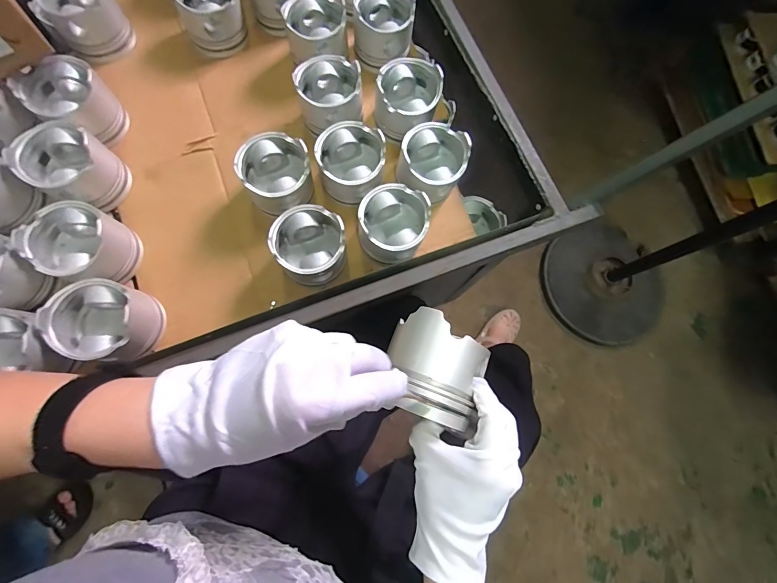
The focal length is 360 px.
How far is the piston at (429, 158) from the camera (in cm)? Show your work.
Opposite edges: (450, 127), (411, 188)
True size: about 10.6 cm
Apparent size = sqrt((450 - 411)^2 + (188 - 127)^2) = 72 px
Distance from the camera = focal length * true size / apparent size = 360 * 10.6 / 72 = 53.0 cm
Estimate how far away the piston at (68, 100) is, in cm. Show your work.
Opposite edges: (36, 63), (111, 146)
True size: about 15.4 cm
Apparent size = sqrt((111 - 36)^2 + (146 - 63)^2) = 112 px
Distance from the camera = focal length * true size / apparent size = 360 * 15.4 / 112 = 49.5 cm
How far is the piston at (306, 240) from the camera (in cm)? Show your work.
Opposite edges: (307, 204), (307, 286)
True size: about 10.9 cm
Apparent size = 286 - 204 = 82 px
Distance from the camera = focal length * true size / apparent size = 360 * 10.9 / 82 = 47.9 cm
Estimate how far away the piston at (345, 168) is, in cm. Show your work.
Opposite edges: (349, 121), (349, 205)
True size: about 11.7 cm
Apparent size = 205 - 121 = 84 px
Distance from the camera = focal length * true size / apparent size = 360 * 11.7 / 84 = 50.1 cm
